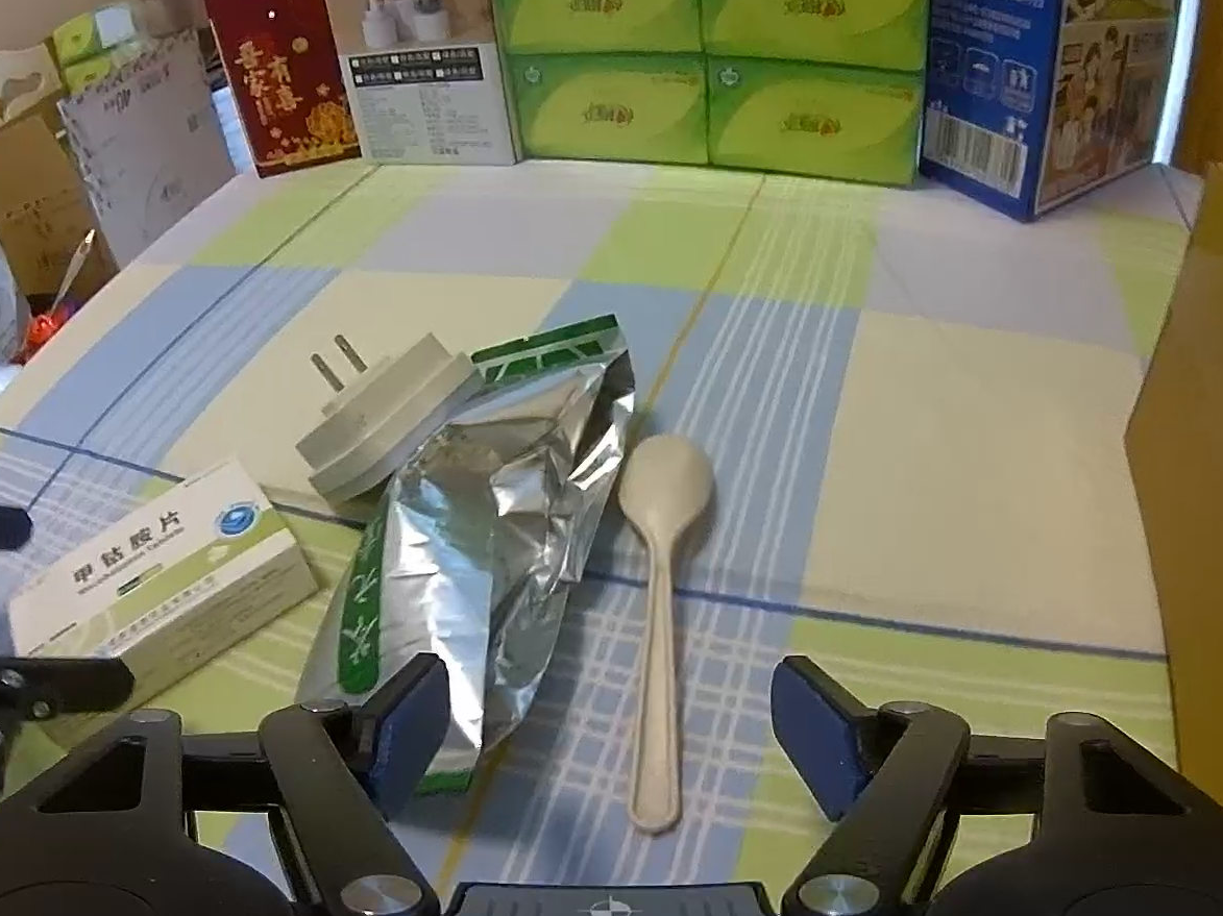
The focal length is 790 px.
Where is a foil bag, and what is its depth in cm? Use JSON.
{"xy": [487, 535], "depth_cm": 23.5}
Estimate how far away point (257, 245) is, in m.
0.47
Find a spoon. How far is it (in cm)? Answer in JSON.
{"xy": [664, 576], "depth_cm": 24.6}
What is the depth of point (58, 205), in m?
0.90
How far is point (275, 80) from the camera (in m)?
0.50
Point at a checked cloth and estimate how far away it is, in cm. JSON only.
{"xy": [925, 347], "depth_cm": 33.2}
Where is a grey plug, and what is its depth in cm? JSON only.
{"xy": [383, 430], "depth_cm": 25.4}
